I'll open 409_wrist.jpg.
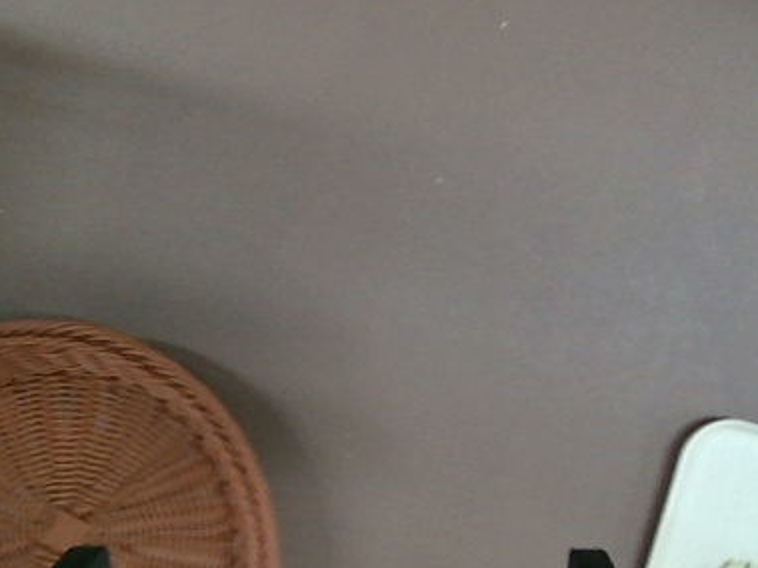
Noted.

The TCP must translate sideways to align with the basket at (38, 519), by 23 cm left.
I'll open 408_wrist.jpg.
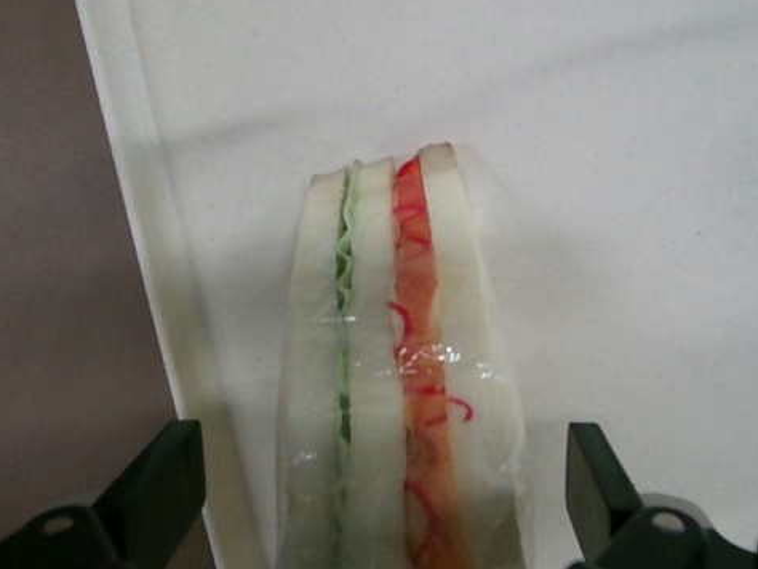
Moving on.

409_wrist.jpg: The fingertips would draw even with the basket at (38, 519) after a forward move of 34 cm.
